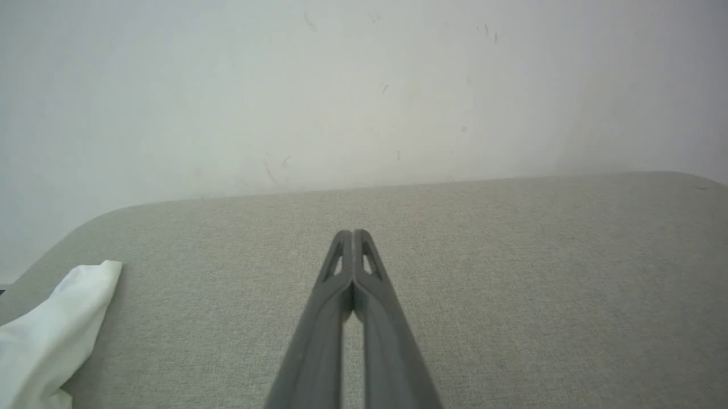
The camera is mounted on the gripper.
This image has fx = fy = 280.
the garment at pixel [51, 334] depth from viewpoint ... 22 cm.
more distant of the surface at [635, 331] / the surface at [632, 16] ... The surface at [632, 16].
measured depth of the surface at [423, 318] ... 23 cm.
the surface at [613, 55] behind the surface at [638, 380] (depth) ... 29 cm.
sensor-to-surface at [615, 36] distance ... 46 cm.
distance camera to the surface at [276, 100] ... 49 cm.
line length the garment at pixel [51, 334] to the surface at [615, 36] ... 84 cm.
